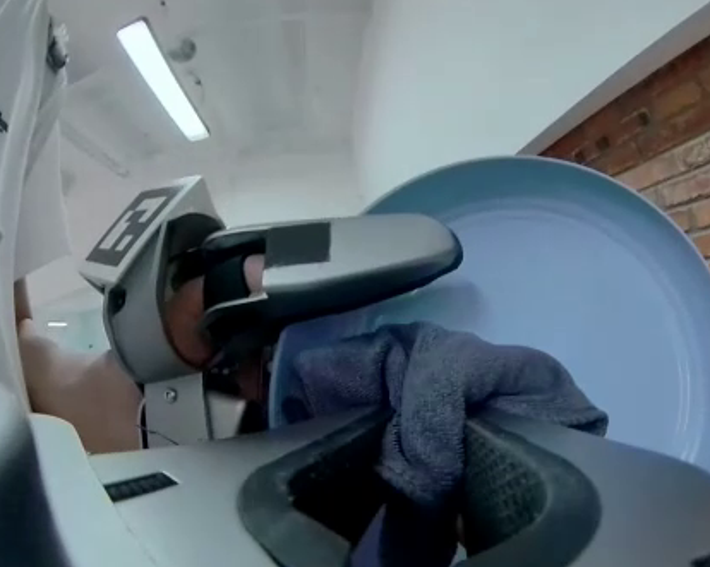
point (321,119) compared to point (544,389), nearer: point (544,389)
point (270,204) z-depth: 320.6 cm
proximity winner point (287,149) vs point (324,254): point (324,254)
